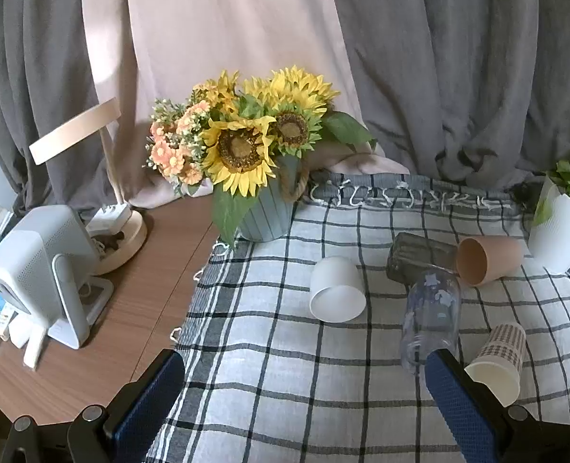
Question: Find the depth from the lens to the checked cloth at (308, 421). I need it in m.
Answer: 0.260 meters

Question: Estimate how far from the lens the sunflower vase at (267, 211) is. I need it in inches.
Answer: 18.0 inches

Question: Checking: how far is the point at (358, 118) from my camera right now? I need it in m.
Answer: 0.559 meters

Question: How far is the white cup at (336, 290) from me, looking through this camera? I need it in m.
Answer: 0.328 meters

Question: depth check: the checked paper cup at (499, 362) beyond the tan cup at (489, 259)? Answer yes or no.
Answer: no

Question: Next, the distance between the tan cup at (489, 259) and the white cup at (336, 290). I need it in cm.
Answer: 22.5 centimeters

